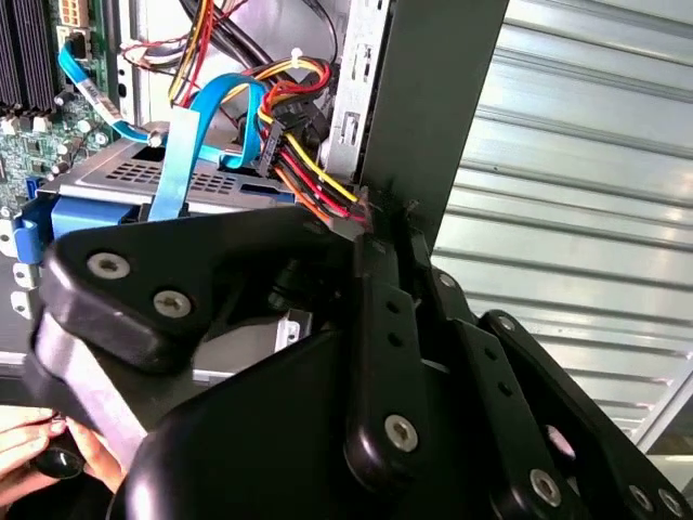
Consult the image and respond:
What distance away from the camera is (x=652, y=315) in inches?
16.78

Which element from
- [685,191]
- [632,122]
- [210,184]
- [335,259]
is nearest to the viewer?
[335,259]

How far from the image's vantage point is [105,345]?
6.7cm

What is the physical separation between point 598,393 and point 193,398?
20.76 inches

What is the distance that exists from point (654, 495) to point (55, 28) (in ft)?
1.15

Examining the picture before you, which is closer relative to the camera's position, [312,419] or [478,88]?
[312,419]

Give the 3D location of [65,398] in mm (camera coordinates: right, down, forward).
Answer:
(-48, 24, 73)

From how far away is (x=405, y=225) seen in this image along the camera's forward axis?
151 mm

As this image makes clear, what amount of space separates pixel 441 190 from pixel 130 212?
0.13 m

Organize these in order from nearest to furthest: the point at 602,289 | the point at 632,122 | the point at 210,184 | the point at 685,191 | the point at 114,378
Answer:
the point at 114,378
the point at 210,184
the point at 632,122
the point at 685,191
the point at 602,289

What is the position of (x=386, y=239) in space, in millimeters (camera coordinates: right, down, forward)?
(12, -5, 129)

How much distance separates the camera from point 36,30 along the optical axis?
25.7 cm

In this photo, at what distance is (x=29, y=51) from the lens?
261mm

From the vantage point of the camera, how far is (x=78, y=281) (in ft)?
0.22

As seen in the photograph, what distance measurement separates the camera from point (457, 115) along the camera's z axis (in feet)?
0.49

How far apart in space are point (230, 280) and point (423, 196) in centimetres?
9.4

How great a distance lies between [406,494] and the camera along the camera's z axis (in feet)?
0.21

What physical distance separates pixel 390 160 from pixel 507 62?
0.672ft

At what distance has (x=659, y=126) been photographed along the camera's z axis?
0.33 metres

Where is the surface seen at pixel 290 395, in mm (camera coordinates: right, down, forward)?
(-9, 23, 71)

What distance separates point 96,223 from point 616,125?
36.2cm

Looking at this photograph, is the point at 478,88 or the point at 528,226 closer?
the point at 478,88

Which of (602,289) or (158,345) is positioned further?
(602,289)
